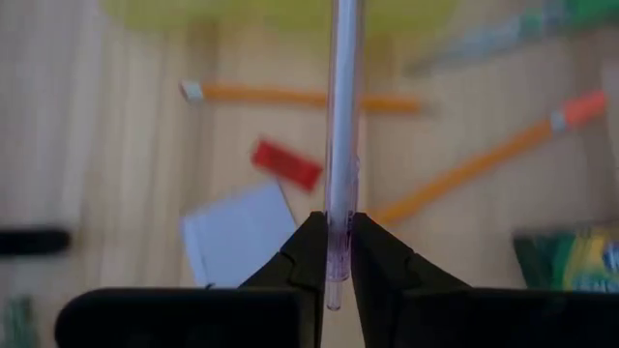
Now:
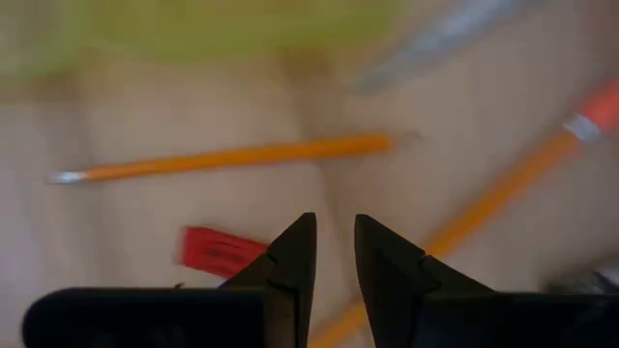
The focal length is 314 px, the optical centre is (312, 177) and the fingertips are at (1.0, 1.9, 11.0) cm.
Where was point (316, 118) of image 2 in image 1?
[375, 82]
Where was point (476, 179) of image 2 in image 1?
[476, 146]
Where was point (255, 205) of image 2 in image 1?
[316, 135]
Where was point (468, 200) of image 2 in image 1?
[468, 160]
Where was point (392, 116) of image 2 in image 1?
[427, 90]
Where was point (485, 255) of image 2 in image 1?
[474, 204]
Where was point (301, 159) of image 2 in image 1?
[357, 109]
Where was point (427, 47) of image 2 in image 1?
[469, 48]
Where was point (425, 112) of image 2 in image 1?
[450, 92]
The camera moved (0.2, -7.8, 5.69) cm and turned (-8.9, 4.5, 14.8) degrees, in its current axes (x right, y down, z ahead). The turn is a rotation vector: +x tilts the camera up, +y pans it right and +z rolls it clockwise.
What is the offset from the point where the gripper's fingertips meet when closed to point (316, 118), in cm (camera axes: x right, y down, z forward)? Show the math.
Match in image 1: (375, 82)
Lens distortion: small
Without the rotation = (375, 82) rotated by (8.9, -4.5, -14.8) degrees = (319, 17)
Parallax in y = 17 - 118 = -101 px
Pixels from centre = 17 - 177 = -160 px
Depth = (focal length · move down - pixels from centre · move ahead) / parallax = (314 · (-7.8) - (-160) · 5.69) / (-101) = (-2449.2 - (-910.4)) / (-101) = -1538.8 / (-101) = 15.2 cm
Right of the camera = (x - centre x) · depth / focal length = (316 - 312) · 15.2 / 314 = 0.2 cm
Down from the camera = (y - centre y) · depth / focal length = (118 - 177) · 15.2 / 314 = -2.9 cm
From the fingertips = (right, down, depth) - fingertips = (0.2, -2.9, 15.2) - (1.0, 1.9, 11.0) = (-0.8, -4.8, 4.2) cm
Would closing now pinch that exact spot? no
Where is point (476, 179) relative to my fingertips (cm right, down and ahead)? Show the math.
Match in image 1: (476, 146)
Lens distortion: small
Without the rotation = (476, 146) rotated by (8.9, -4.5, -14.8) degrees = (432, 60)
Parallax in y = 60 - 179 = -119 px
Pixels from centre = 60 - 177 = -117 px
Depth = (focal length · move down - pixels from centre · move ahead) / parallax = (314 · (-7.8) - (-117) · 5.69) / (-119) = (-2449.2 - (-665.73)) / (-119) = -1783.47 / (-119) = 15.0 cm
Right of the camera = (x - centre x) · depth / focal length = (476 - 312) · 15.0 / 314 = 7.8 cm
Down from the camera = (y - centre y) · depth / focal length = (179 - 177) · 15.0 / 314 = 0.1 cm
From the fingertips = (right, down, depth) - fingertips = (7.8, 0.1, 15.0) - (1.0, 1.9, 11.0) = (6.8, -1.8, 4.0) cm
Would closing now pinch that exact spot? no
